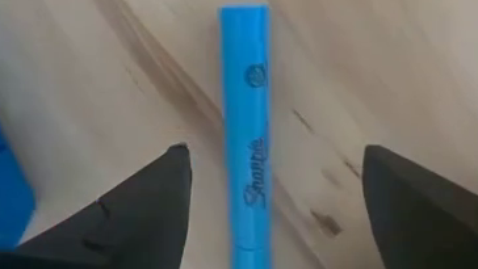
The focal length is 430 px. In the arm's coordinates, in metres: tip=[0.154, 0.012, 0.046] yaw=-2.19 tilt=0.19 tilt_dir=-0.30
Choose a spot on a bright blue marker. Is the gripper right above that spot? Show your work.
Bright blue marker: at (246, 155)
Spot straight below the gripper: (275, 112)
Offset right in the picture ≈ -0.011 m
Offset up in the picture ≈ -0.013 m
Picture right, in the arm's axes = (cos(yaw), sin(yaw)) = (cos(-2.19), sin(-2.19)) = (-0.580, -0.814)
Picture up, in the arm's axes = (-sin(yaw), cos(yaw)) = (0.814, -0.580)
Move = offset right × picture right + offset up × picture up = -0.011 × (-0.580, -0.814) + (-0.013) × (0.814, -0.580) = (-0.004, 0.016) m
Target = tip + move = (0.154, 0.012) + (-0.004, 0.016) = (0.150, 0.028) m
Distance to move = √((-0.004)² + 0.016²) = 0.016 m
Lined up (within 0.02 m)? 0.016 < 0.02, so yes
